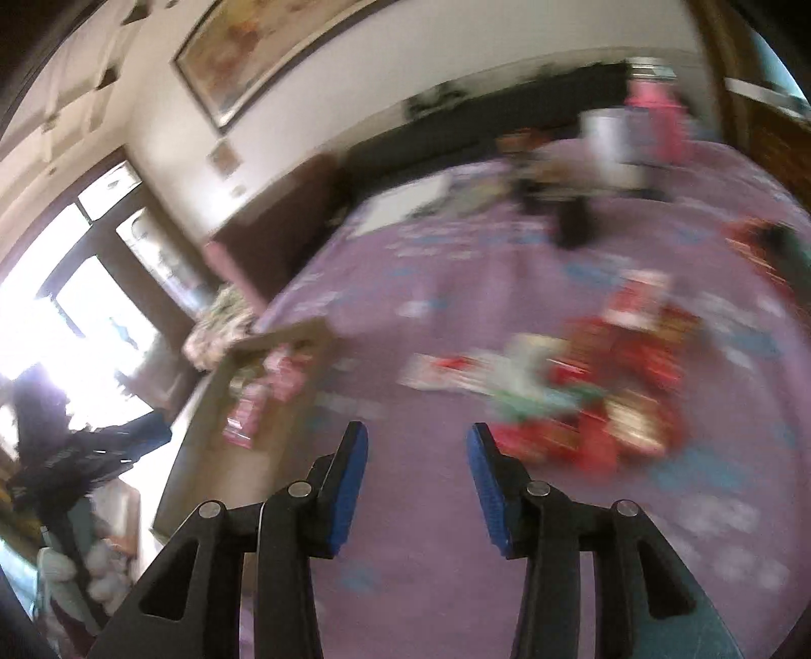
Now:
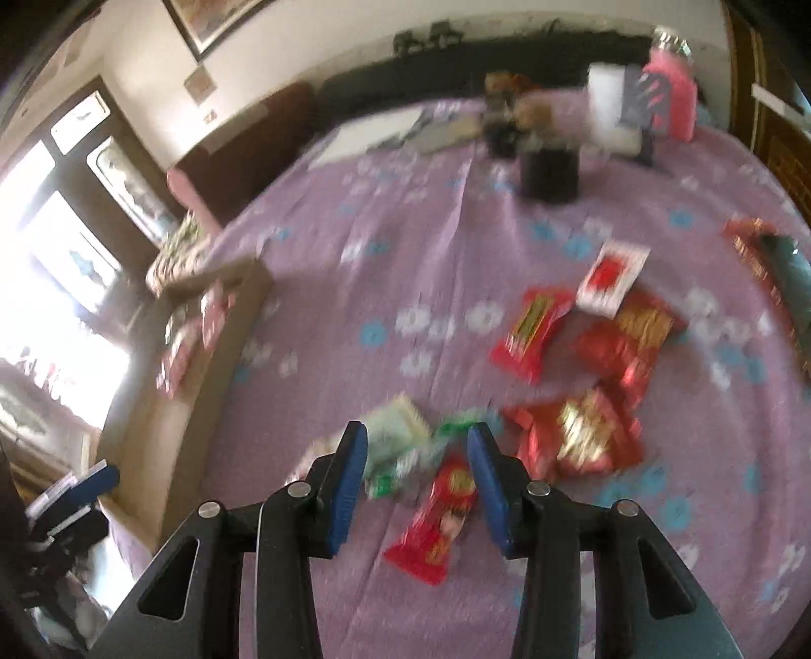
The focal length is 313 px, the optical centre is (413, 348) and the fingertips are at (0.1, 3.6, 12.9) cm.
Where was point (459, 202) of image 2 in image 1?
[502, 255]
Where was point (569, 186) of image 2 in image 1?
[589, 227]
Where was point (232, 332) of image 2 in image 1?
[306, 387]
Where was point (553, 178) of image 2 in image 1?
[575, 223]
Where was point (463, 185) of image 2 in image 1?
[502, 240]
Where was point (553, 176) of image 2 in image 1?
[573, 221]
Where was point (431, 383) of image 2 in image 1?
[500, 409]
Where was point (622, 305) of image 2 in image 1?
[649, 319]
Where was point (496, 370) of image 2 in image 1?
[553, 390]
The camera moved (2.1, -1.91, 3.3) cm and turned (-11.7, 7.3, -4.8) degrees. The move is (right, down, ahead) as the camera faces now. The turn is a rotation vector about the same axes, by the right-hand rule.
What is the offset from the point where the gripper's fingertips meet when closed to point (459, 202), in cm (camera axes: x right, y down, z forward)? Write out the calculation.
In image 1: (502, 255)
Lens distortion: too large to triangulate
Depth by eye ≈ 26.1 cm
Right of the camera ≈ 4.3 cm
Down from the camera ≈ -13.3 cm
From the fingertips = (right, down, depth) - fingertips = (4.3, -13.3, 26.1) - (0.1, 3.6, 12.9) = (4.2, -16.9, 13.2) cm
Between the fingers? no
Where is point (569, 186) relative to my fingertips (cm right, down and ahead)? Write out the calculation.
In image 1: (589, 227)
Lens distortion: too large to triangulate
Depth by eye ≈ 21.4 cm
Right of the camera ≈ 13.2 cm
Down from the camera ≈ -13.6 cm
From the fingertips = (right, down, depth) - fingertips = (13.2, -13.6, 21.4) - (0.1, 3.6, 12.9) = (13.1, -17.2, 8.5) cm
Between the fingers? no
